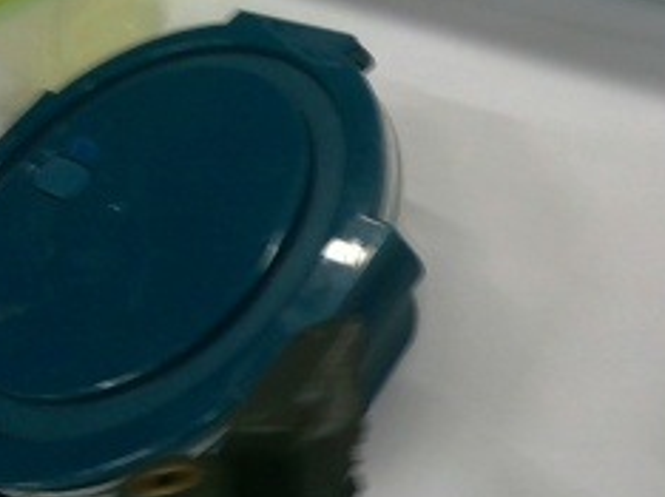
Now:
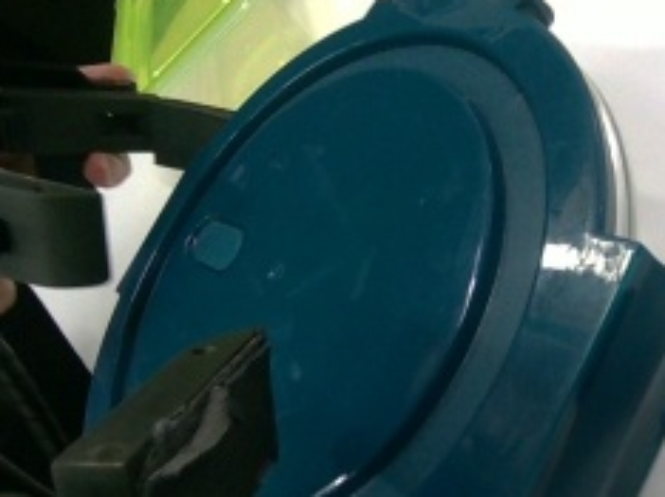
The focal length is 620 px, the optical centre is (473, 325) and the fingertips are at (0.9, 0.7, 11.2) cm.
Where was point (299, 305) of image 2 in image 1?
[136, 234]
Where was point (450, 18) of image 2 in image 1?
[296, 45]
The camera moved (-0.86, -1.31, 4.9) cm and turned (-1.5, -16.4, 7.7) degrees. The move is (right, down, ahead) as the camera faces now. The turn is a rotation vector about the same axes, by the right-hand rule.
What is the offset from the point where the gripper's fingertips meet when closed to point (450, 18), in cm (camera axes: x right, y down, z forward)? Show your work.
Same point in image 1: (296, 45)
Lens distortion: small
Without the rotation = (296, 45) rotated by (1.5, 16.4, -7.7) degrees = (441, 53)
Shift in y = 53 − 18 = 35 px
Pixels from centre = 53 − 325 = -272 px
Depth = (focal length × move down − pixels from centre × move ahead) / shift = (620 × (-1.31) − (-272) × 4.9) / 35 = (-812.2 − (-1332.8)) / 35 = 520.6 / 35 = 14.9 cm
Right of the camera = (x − centre x) × depth / focal length = (450 − 473) × 14.9 / 620 = -0.6 cm
Down from the camera = (y − centre y) × depth / focal length = (18 − 325) × 14.9 / 620 = -7.4 cm
Offset = (right, down, depth) − fingertips = (-0.6, -7.4, 14.9) − (0.9, 0.7, 11.2) = (-1.5, -8.1, 3.7) cm
Between the fingers? no
